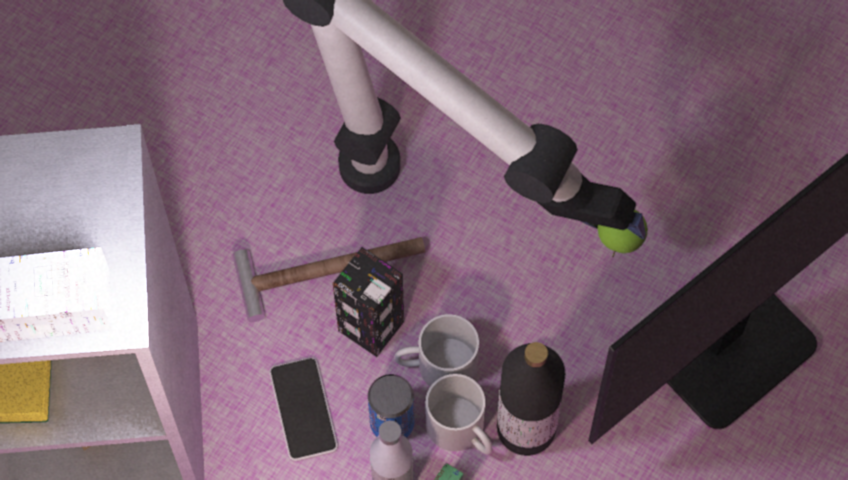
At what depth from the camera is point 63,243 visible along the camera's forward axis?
2.396 metres

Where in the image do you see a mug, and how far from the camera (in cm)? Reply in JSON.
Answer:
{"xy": [444, 349], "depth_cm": 303.5}

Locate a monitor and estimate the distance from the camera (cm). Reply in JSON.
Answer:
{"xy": [726, 319], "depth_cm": 281.9}

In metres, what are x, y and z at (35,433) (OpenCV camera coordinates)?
(-0.505, 0.251, 2.636)

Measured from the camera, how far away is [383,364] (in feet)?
9.942

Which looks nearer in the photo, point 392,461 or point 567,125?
point 392,461

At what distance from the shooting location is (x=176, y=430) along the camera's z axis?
8.592 feet

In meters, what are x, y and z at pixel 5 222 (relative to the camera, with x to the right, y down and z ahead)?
(-0.497, -0.021, 2.408)

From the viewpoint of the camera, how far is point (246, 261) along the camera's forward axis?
120.93 inches

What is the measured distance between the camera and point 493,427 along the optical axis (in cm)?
299.0

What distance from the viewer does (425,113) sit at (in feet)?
10.502

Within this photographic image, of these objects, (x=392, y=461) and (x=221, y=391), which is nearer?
(x=392, y=461)

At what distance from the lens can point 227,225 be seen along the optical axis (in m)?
3.124

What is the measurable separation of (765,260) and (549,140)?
1.080ft

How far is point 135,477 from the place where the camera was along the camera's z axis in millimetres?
2943

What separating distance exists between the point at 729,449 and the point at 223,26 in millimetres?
1050

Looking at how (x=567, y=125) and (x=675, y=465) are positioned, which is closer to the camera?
(x=675, y=465)

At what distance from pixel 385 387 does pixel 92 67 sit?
763mm

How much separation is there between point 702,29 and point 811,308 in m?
0.503
